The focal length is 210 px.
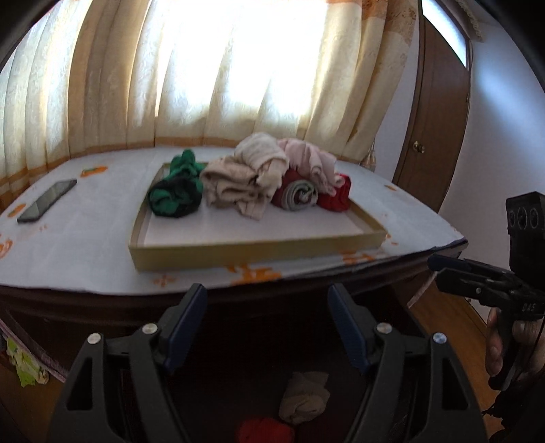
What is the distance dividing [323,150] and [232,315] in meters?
0.716

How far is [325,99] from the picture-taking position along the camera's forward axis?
0.589 metres

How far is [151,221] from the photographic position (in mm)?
226

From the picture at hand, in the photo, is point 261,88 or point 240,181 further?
point 261,88

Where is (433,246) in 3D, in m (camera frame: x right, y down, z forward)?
(0.310, 0.027, 0.292)

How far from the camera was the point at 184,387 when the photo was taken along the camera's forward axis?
197 millimetres

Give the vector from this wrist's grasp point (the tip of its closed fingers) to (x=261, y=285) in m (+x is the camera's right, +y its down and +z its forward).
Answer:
(-0.004, 0.012, 0.048)

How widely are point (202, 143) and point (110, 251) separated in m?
0.526

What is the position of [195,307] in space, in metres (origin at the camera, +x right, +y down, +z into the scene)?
(-0.035, 0.037, 0.094)

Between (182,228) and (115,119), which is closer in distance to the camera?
(182,228)

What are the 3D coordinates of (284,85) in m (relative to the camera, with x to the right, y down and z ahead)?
(0.059, -0.465, 0.541)

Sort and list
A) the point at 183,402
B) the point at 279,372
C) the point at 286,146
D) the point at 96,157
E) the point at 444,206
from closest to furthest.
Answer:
1. the point at 183,402
2. the point at 279,372
3. the point at 286,146
4. the point at 96,157
5. the point at 444,206

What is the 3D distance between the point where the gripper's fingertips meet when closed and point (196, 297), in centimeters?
4.8

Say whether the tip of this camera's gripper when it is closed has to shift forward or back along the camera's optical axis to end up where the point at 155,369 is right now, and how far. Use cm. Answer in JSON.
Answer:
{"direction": "back", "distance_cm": 8.0}

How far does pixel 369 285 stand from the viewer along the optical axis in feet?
0.784

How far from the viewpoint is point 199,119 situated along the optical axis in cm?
55.0

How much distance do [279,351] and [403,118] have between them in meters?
1.126

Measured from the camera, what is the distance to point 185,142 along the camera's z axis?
57.9 centimetres

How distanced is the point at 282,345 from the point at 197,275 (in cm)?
19.1

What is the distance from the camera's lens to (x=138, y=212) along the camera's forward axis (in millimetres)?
190

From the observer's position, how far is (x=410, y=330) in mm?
243

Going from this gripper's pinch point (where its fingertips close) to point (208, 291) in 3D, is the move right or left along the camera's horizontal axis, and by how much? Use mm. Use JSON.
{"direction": "left", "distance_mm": 47}

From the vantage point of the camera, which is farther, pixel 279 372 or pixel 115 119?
pixel 115 119

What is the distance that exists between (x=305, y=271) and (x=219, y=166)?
159 millimetres

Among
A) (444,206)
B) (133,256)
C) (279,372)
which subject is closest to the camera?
(133,256)

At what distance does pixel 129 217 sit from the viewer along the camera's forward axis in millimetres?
225

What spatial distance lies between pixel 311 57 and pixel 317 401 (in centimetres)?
85.8
